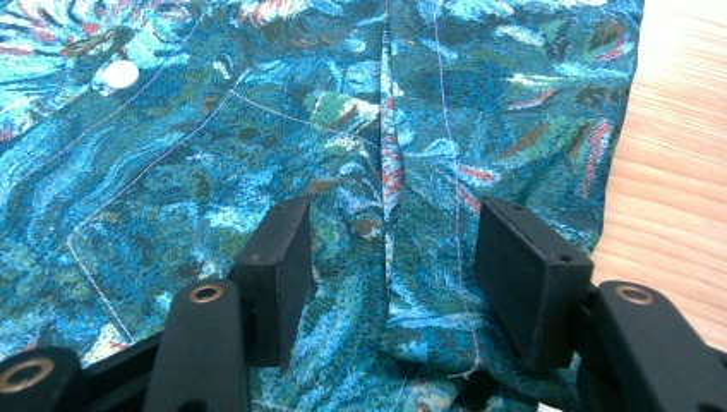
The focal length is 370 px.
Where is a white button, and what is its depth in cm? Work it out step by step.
Position in the image: (122, 71)
Edge pixels: (103, 74), (138, 74)
Size in the image = 138 - 103 = 35 px
Real size ≈ 1.4 cm
Distance = focal length × real size / size in the image = 370 × 1.4 / 35 = 14.8 cm
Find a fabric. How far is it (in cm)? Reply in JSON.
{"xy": [395, 107], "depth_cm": 12.9}
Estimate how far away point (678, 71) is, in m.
0.151
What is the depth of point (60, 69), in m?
0.151
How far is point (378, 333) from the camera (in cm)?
8.8
